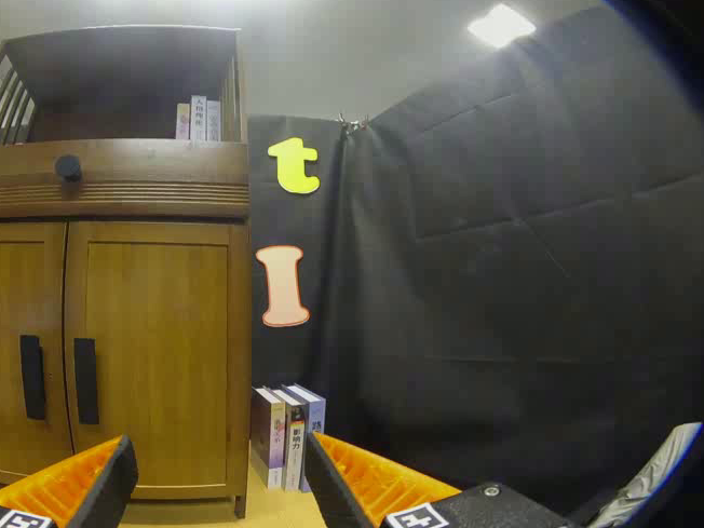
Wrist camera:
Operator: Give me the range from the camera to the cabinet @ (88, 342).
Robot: 335 millimetres
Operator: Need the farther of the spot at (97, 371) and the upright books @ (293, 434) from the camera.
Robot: the upright books @ (293, 434)
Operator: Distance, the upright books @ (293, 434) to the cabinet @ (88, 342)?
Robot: 431 millimetres
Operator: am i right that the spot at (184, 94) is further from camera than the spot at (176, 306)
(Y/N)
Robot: Y
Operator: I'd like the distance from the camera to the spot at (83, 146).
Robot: 382 millimetres
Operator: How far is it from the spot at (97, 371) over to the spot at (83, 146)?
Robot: 395 millimetres
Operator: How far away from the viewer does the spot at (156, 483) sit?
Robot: 374 millimetres
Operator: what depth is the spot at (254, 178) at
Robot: 1197 millimetres
